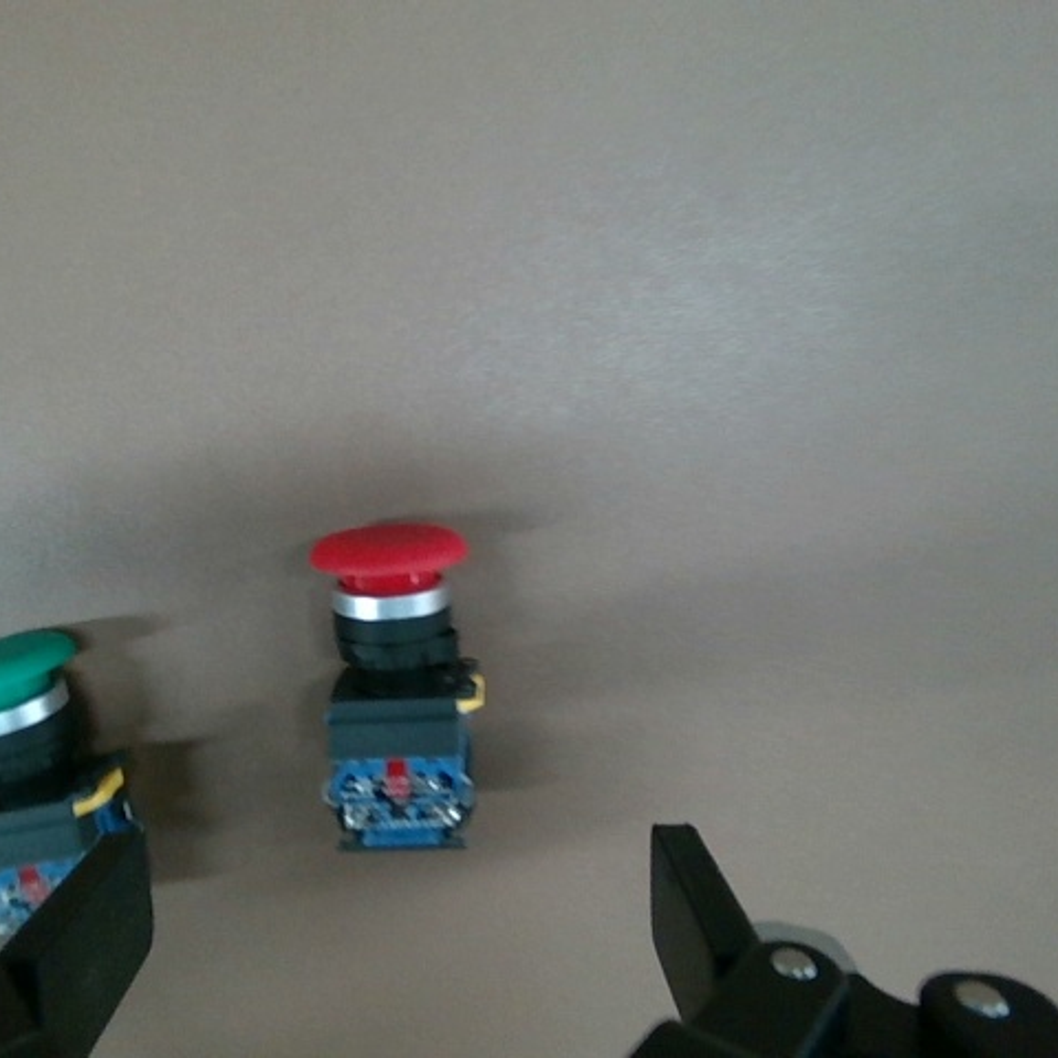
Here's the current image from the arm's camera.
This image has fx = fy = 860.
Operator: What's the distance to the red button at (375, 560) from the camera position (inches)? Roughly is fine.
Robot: I'd say 8in.
